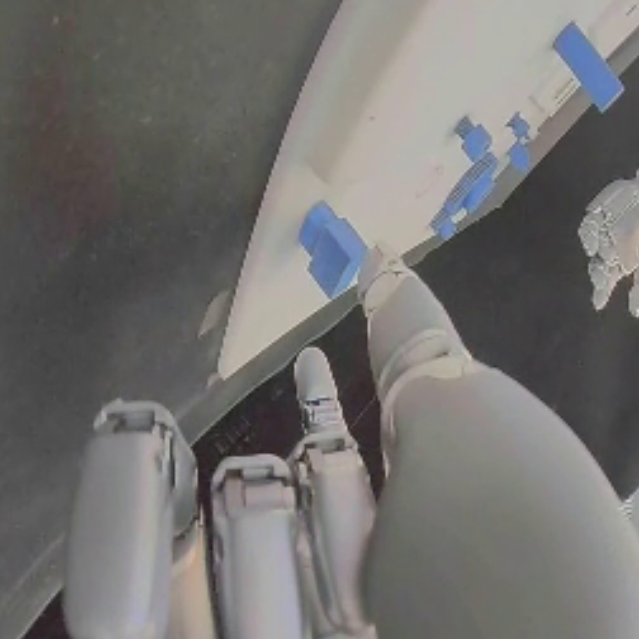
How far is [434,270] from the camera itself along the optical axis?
1009mm

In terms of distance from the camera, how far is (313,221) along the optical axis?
12.6 cm

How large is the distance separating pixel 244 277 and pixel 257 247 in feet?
0.047

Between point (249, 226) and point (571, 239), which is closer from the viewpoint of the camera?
point (249, 226)

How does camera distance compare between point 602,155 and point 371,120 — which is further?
point 602,155

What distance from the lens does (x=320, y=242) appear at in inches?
4.97

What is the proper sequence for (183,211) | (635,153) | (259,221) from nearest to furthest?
(183,211), (259,221), (635,153)

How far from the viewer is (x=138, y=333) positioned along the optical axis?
104 millimetres

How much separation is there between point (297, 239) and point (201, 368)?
0.068 metres

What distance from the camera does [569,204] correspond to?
838 millimetres

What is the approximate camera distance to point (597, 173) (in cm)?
77.2

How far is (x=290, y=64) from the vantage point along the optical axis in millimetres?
77

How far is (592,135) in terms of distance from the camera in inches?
29.55

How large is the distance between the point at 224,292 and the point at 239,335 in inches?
1.09

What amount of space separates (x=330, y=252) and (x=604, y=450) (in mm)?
1286

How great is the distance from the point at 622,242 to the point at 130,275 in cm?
42.0

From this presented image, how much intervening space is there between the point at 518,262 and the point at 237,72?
41.40 inches

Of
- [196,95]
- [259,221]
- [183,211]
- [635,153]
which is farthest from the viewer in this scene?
[635,153]

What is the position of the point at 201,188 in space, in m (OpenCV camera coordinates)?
(-0.031, -0.028, 0.088)

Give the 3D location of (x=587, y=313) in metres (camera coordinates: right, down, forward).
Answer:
(0.825, -0.058, 0.863)

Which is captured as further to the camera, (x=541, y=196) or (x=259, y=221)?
(x=541, y=196)

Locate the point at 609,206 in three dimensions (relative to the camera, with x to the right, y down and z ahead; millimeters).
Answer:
(310, -123, 290)

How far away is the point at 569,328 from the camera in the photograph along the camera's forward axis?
0.888 meters
